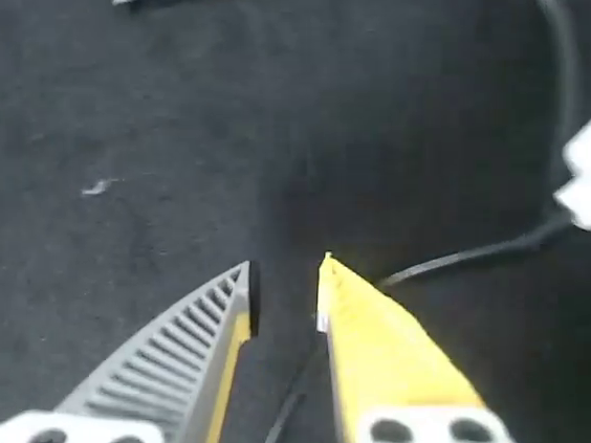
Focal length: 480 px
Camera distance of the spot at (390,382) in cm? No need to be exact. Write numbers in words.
nine centimetres
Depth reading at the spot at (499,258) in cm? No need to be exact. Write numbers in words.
fourteen centimetres
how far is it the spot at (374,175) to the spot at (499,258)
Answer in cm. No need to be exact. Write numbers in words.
four centimetres
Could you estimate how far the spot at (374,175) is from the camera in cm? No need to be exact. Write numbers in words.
fourteen centimetres
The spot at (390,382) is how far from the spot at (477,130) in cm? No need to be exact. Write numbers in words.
eight centimetres
